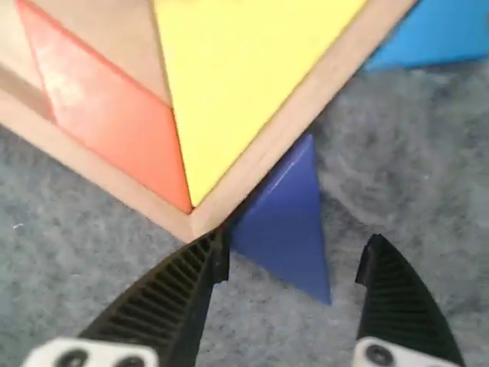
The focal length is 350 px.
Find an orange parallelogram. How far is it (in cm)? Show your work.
Location: (108, 107)
Endpoints: (78, 140), (126, 75)
Span in pixels = sqrt((126 - 78)**2 + (140 - 75)**2) = 81 px
Real span ~ 2.5 cm
Distance = focal length * real span / span in pixels = 350 * 2.5 / 81 = 10.8 cm
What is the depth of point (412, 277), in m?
0.097
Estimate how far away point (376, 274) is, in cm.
9.9
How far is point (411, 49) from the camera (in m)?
0.098
